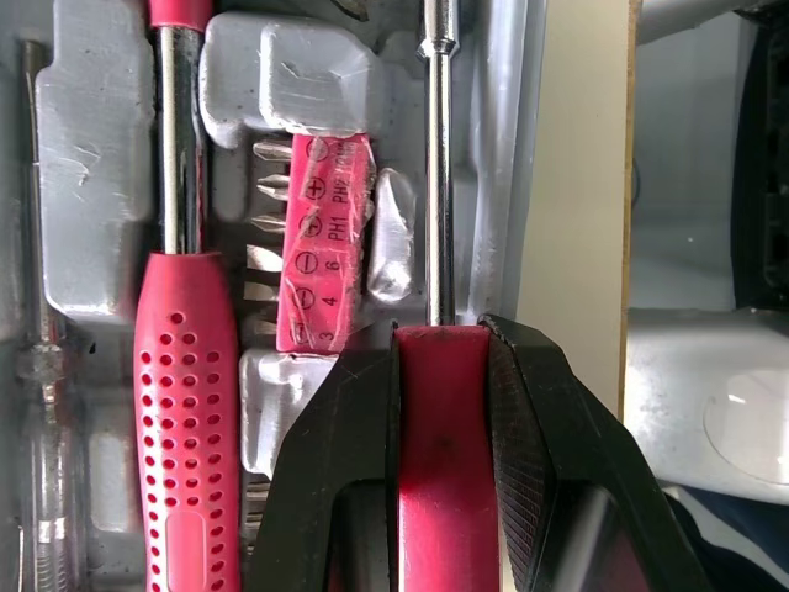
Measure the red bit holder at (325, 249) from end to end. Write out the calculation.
True size ~ 4.5 cm
Edge pixels: (316, 352), (335, 138)
Apparent size = sqrt((335 - 316)**2 + (352 - 138)**2) = 215 px
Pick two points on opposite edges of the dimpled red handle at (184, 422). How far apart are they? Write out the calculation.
True size ~ 2.1 cm
Edge pixels: (137, 423), (237, 422)
Apparent size = sqrt((237 - 137)**2 + (423 - 422)**2) = 100 px
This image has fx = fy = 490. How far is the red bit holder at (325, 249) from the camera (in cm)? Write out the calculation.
Distance from the camera = focal length * true size / apparent size = 490 * 4.5 / 215 = 10.3 cm
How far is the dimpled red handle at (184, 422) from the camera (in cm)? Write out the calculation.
Distance from the camera = focal length * true size / apparent size = 490 * 2.1 / 100 = 10.3 cm
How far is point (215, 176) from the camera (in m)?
0.105
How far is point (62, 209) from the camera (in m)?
0.096
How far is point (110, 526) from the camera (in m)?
0.116
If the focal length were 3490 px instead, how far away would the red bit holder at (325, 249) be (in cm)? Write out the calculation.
Distance from the camera = focal length * true size / apparent size = 3490 * 4.5 / 215 = 73.0 cm
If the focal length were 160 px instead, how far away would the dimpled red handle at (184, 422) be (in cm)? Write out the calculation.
Distance from the camera = focal length * true size / apparent size = 160 * 2.1 / 100 = 3.4 cm
